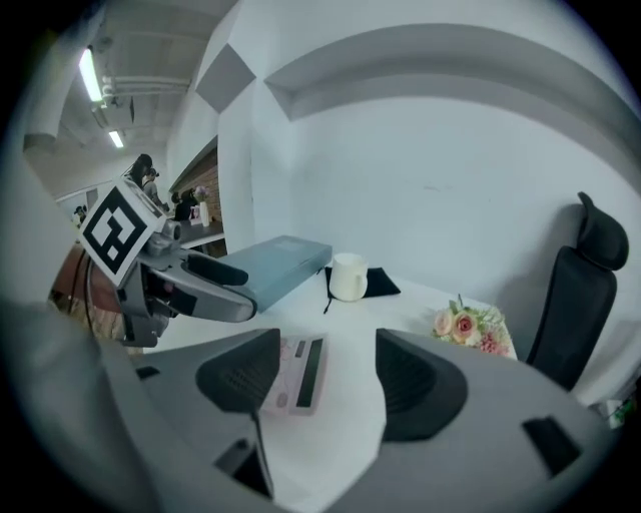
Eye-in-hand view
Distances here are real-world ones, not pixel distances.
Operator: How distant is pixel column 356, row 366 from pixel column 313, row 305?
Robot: I'd say 16.7 cm.
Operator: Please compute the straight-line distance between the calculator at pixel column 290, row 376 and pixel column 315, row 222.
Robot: Around 55.3 cm, point to point.
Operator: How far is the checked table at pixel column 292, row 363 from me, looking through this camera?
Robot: No checked table in view, so I can't say.
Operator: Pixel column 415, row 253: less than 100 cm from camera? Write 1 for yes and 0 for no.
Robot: 1
